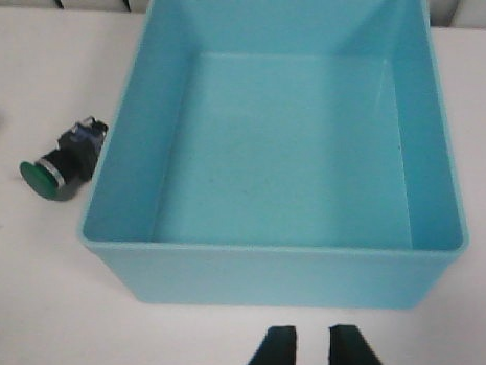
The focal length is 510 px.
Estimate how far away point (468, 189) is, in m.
0.467
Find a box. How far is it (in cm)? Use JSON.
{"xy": [275, 169], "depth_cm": 46.5}
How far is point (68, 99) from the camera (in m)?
0.506
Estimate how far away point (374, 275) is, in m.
0.339
